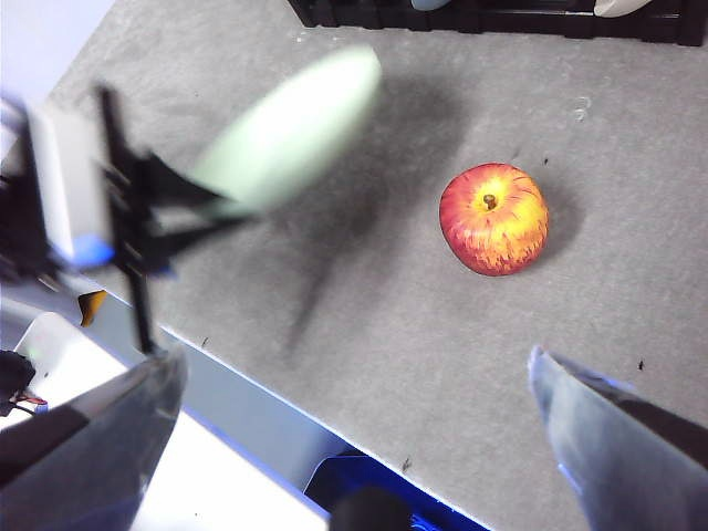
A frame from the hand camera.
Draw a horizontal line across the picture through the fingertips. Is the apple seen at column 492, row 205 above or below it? above
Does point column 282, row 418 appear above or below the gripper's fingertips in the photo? below
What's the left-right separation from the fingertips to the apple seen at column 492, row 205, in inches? right: 3.3
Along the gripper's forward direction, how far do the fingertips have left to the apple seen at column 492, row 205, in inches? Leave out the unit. 7.9
